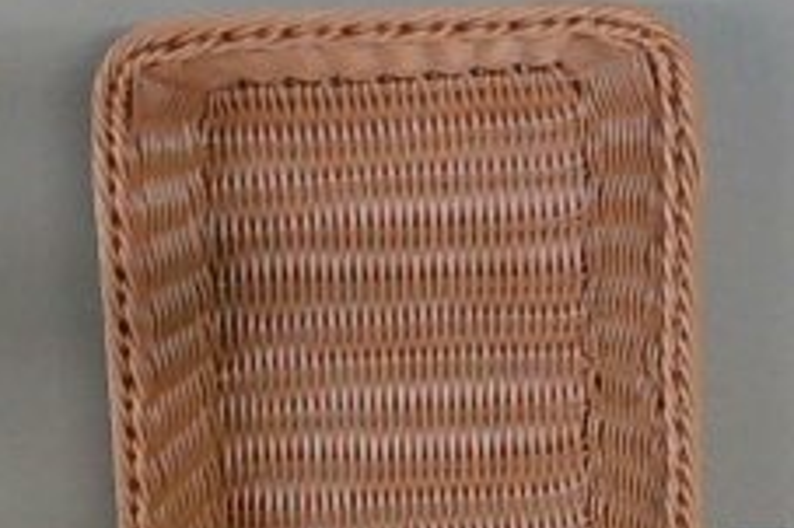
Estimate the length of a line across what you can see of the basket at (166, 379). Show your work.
Physical span ≈ 24.1 cm
Edges: (111, 419), (698, 385)
Apparent span = √((698 - 111)² + (419 - 385)²) = 588 px
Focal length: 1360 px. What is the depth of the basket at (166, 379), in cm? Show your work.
Depth = focal length × physical span / apparent span = 1360 × 24.1 / 588 = 55.7 cm
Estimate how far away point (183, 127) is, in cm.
59.1
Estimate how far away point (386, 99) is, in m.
0.600
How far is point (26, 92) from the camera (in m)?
0.605
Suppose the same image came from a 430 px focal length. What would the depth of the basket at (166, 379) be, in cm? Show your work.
Depth = focal length × physical span / apparent span = 430 × 24.1 / 588 = 17.6 cm
